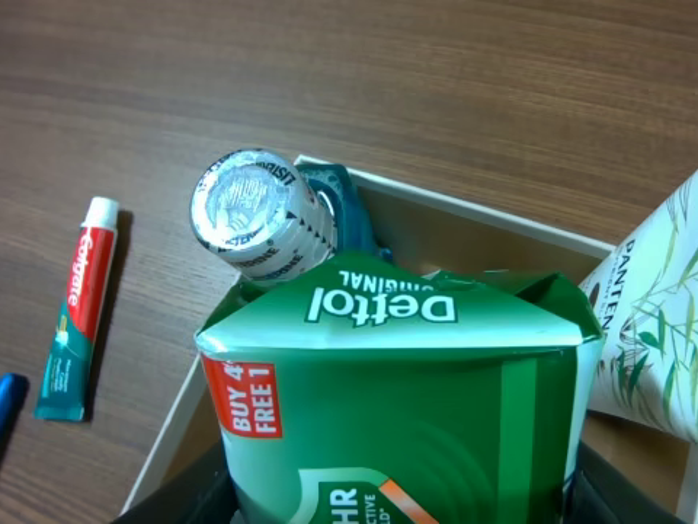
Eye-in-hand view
Input: Pushed sideways the long way to the frame's border, which border does the Colgate toothpaste tube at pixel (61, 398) hit, left or right?
1: right
2: left
Output: 1
Input: Sliding the camera sideways to get the Colgate toothpaste tube out of the shot quickest, which way should it move, left or right?
1: left
2: right
Output: 2
